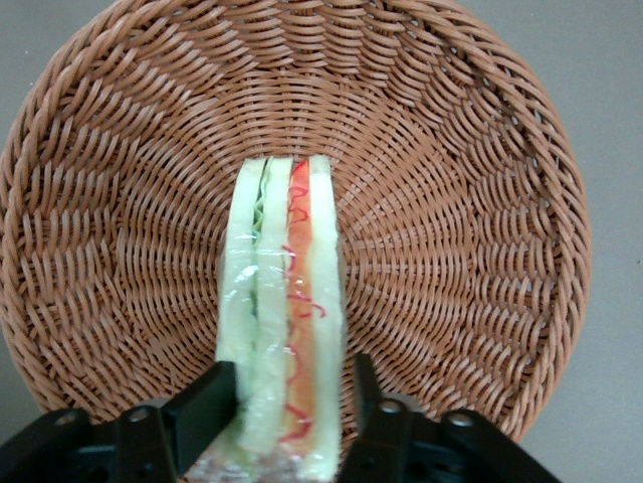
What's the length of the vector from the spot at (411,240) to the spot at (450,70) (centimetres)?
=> 9.1cm.
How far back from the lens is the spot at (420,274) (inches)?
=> 8.9in.
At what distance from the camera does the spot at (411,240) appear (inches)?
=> 8.9in.
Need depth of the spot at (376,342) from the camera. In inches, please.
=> 9.3in.
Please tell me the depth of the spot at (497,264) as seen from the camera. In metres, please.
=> 0.216m.
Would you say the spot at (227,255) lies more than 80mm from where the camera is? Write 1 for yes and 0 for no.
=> 1
